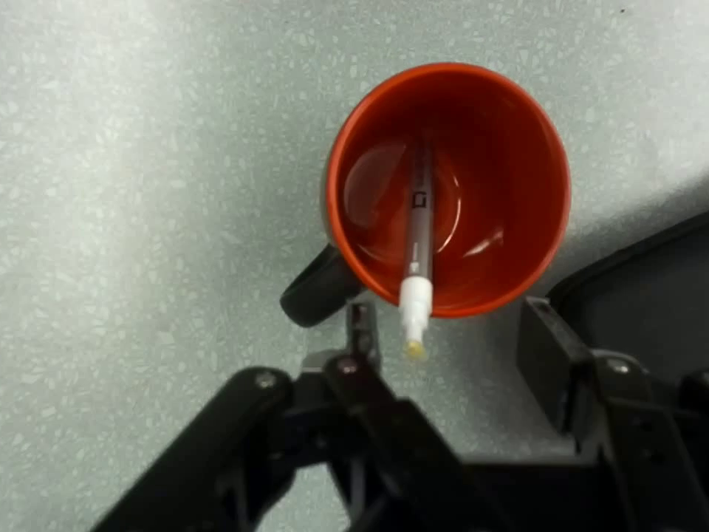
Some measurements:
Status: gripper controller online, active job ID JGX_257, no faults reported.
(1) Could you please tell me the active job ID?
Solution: The active job ID is JGX_257.
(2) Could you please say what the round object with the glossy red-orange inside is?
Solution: A mug
(3) Compare the pen at [419, 236] with the mug at [499, 199]: which one is closer to the camera?
Solution: The pen
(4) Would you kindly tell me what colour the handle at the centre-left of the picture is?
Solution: The handle is black.
(5) What's the depth to the spot at [583, 418]?
Solution: 12.8cm
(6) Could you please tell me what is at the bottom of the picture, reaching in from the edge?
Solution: A robot gripper
